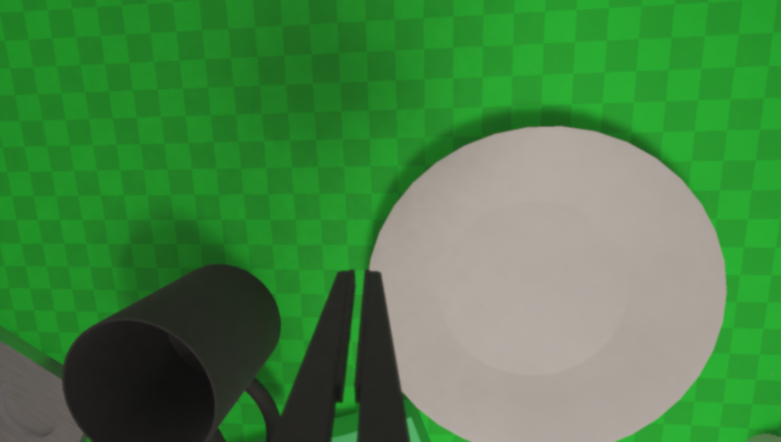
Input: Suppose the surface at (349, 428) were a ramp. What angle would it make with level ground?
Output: 89 deg
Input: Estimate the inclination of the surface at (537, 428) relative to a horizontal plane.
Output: 27 deg
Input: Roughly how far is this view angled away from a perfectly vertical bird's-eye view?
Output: 14 deg
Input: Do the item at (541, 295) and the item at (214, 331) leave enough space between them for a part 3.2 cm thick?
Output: yes
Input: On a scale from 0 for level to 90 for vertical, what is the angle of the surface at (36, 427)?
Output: 0 deg
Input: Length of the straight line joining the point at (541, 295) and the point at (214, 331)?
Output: 18.1 cm
